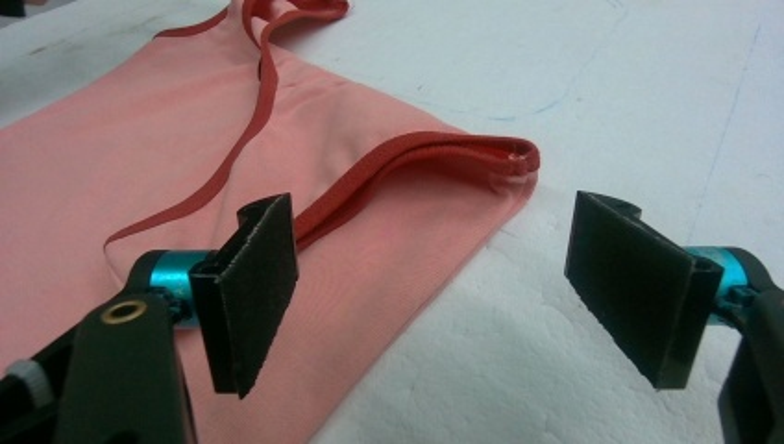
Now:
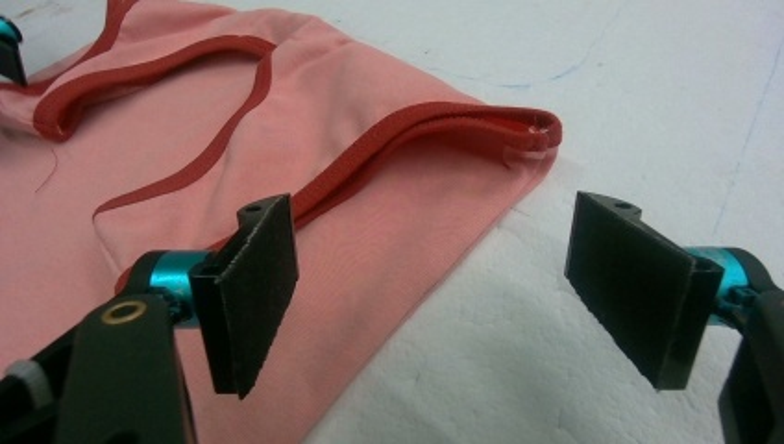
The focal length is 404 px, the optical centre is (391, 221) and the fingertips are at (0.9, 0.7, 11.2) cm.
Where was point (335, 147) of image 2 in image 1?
[330, 175]
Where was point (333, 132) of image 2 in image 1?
[328, 161]
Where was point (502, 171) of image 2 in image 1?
[489, 195]
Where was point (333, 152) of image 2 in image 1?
[328, 180]
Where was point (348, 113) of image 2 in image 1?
[342, 144]
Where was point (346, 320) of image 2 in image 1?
[345, 333]
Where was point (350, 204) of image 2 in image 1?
[347, 228]
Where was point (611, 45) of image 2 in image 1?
[588, 82]
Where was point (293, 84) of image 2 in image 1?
[290, 119]
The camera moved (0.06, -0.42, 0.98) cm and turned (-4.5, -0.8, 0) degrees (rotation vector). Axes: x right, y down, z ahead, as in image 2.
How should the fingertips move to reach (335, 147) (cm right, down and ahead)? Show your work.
Match in image 1: (330, 175)
Lens distortion: small
Without the rotation = (330, 175) rotated by (4.5, 0.8, 0) degrees = (335, 143)
Shift in y = 143 - 147 = -4 px, too small to triangulate
Depth by eye ≈ 16.9 cm
Right of the camera = (x - centre x) × depth / focal length = (335 - 391) × 16.9 / 404 = -2.3 cm
Down from the camera = (y - centre y) × depth / focal length = (147 - 221) × 16.9 / 404 = -3.1 cm
Offset = (right, down, depth) - fingertips = (-2.3, -3.1, 16.9) - (0.9, 0.7, 11.2) = (-3.2, -3.8, 5.7) cm
Between the fingers? no
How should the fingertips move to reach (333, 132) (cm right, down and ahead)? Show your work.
Match in image 1: (328, 161)
Lens distortion: small
Without the rotation = (328, 161) rotated by (4.5, 0.8, 0) degrees = (333, 128)
Shift in y = 128 - 132 = -4 px, too small to triangulate
Depth by eye ≈ 17.4 cm
Right of the camera = (x - centre x) × depth / focal length = (333 - 391) × 17.4 / 404 = -2.5 cm
Down from the camera = (y - centre y) × depth / focal length = (132 - 221) × 17.4 / 404 = -3.8 cm
Offset = (right, down, depth) - fingertips = (-2.5, -3.8, 17.4) - (0.9, 0.7, 11.2) = (-3.4, -4.5, 6.2) cm
Between the fingers? no
